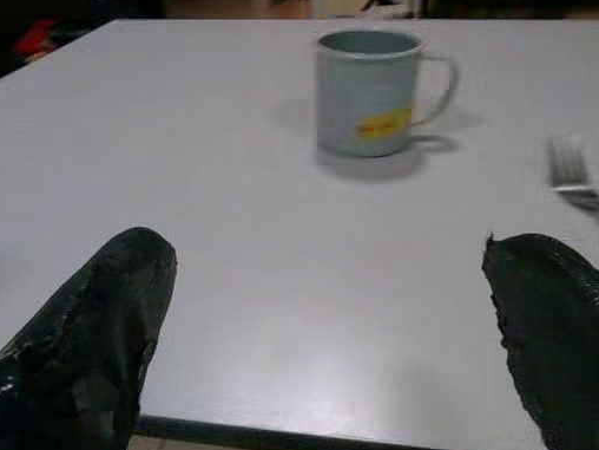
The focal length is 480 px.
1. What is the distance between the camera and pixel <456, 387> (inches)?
7.6
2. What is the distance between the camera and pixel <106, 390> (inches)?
2.7
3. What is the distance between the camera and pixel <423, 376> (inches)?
7.8
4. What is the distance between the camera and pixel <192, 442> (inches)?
7.0
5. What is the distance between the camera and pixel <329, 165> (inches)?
13.3
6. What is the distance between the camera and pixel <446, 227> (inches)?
11.0
